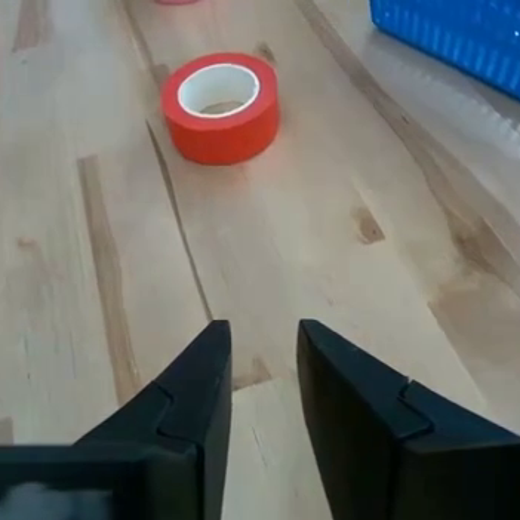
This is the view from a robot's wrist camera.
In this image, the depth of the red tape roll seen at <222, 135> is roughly nine inches.
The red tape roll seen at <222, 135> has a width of two inches.
